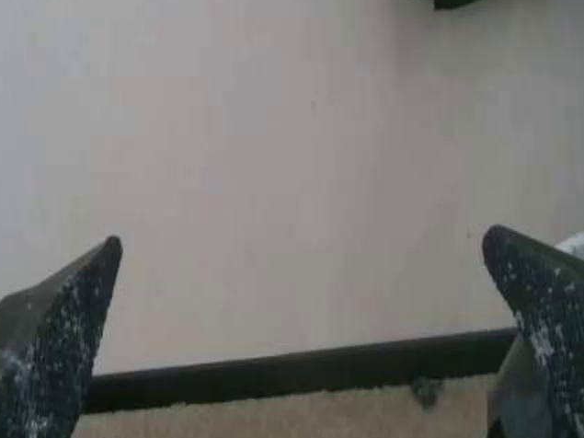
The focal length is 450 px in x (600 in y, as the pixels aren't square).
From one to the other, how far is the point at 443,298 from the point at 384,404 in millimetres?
140

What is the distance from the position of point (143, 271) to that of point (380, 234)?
0.34m

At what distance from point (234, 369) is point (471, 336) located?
34.7cm

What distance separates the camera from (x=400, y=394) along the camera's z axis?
0.66 meters

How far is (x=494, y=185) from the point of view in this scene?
1.921ft

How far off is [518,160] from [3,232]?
699 millimetres

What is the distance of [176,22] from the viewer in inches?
20.34

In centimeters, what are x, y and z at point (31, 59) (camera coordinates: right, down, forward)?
(-32.1, -14.8, 52.9)

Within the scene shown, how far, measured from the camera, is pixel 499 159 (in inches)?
22.61

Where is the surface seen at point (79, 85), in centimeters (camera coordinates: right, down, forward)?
(-26.6, -12.6, 54.1)

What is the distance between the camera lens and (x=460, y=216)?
23.62 inches

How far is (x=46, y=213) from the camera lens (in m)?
0.60

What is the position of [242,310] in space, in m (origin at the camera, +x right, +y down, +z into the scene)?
(-0.073, 0.100, 0.653)

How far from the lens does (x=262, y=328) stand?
66.2 centimetres

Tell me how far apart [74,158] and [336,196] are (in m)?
0.35

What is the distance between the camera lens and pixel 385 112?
0.56 m

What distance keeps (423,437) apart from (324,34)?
1.344ft

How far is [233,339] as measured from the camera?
26.37 inches
